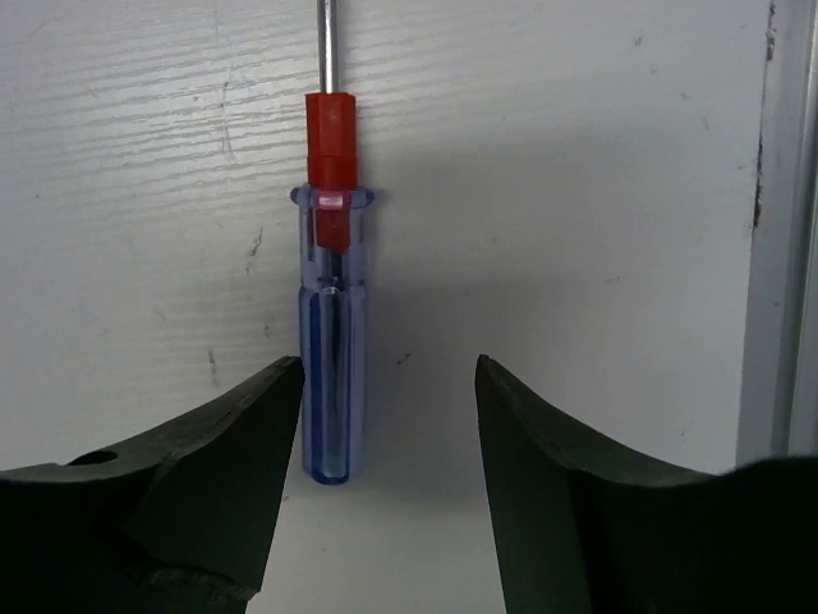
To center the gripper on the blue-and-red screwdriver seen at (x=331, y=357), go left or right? Left, judging by the image.
